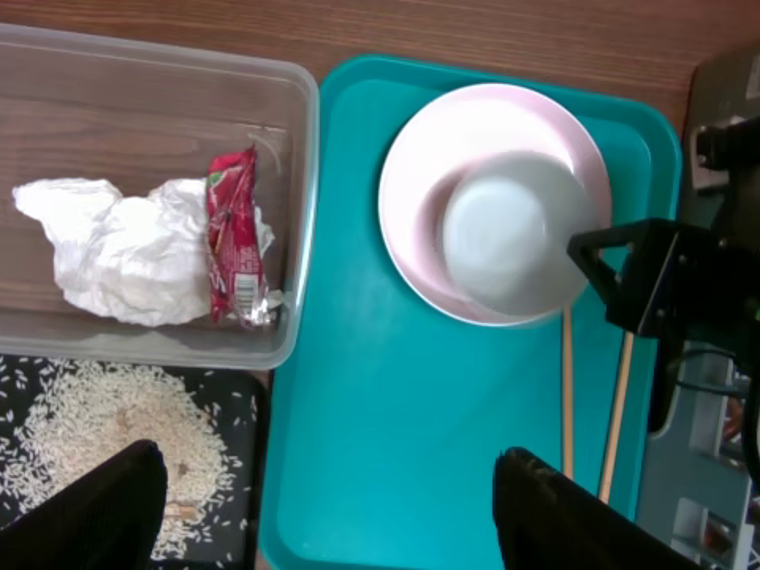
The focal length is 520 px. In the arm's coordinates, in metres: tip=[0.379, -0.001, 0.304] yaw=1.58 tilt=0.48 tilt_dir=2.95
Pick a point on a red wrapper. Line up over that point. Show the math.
Red wrapper: pixel (238, 282)
Spot straight below the gripper: (292, 344)
Gap right in the image ≈ -0.037 m
Gap up in the image ≈ 0.038 m
Image right, in the arm's axes = (cos(yaw), sin(yaw)) = (cos(1.58), sin(1.58)) = (-0.009, 1.000)
Image up, in the arm's axes = (-sin(yaw), cos(yaw)) = (-1.000, -0.009)
Move = gap right × image right + gap up × image up = -0.037 × (-0.009, 1.000) + 0.038 × (-1.000, -0.009) = (-0.038, -0.037) m
New position = tip + move = (0.379, -0.001) + (-0.038, -0.037) = (0.341, -0.038) m
Length of the move = √((-0.038)² + (-0.037)²) = 0.053 m
Lined up already (within 0.02 m)? 0.053 ≥ 0.02, so no
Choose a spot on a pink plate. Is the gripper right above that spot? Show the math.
Pink plate: pixel (491, 119)
Spot straight below the gripper: (292, 344)
Gap right in the image ≈ 0.157 m
Gap up in the image ≈ 0.171 m
Image right, in the arm's axes = (cos(yaw), sin(yaw)) = (cos(1.58), sin(1.58)) = (-0.009, 1.000)
Image up, in the arm's axes = (-sin(yaw), cos(yaw)) = (-1.000, -0.009)
Move = gap right × image right + gap up × image up = 0.157 × (-0.009, 1.000) + 0.171 × (-1.000, -0.009) = (-0.172, 0.155) m
New position = tip + move = (0.379, -0.001) + (-0.172, 0.155) = (0.207, 0.154) m
Length of the move = √((-0.172)² + 0.155²) = 0.232 m
Lined up (within 0.02 m)? 0.232 ≥ 0.02, so no
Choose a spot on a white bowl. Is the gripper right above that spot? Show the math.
White bowl: pixel (523, 205)
Spot straight below the gripper: (292, 344)
Gap right in the image ≈ 0.188 m
Gap up in the image ≈ 0.105 m
Image right, in the arm's axes = (cos(yaw), sin(yaw)) = (cos(1.58), sin(1.58)) = (-0.009, 1.000)
Image up, in the arm's axes = (-sin(yaw), cos(yaw)) = (-1.000, -0.009)
Move = gap right × image right + gap up × image up = 0.188 × (-0.009, 1.000) + 0.105 × (-1.000, -0.009) = (-0.107, 0.187) m
New position = tip + move = (0.379, -0.001) + (-0.107, 0.187) = (0.272, 0.186) m
Length of the move = √((-0.107)² + 0.187²) = 0.215 m
Lined up (within 0.02 m)? 0.215 ≥ 0.02, so no
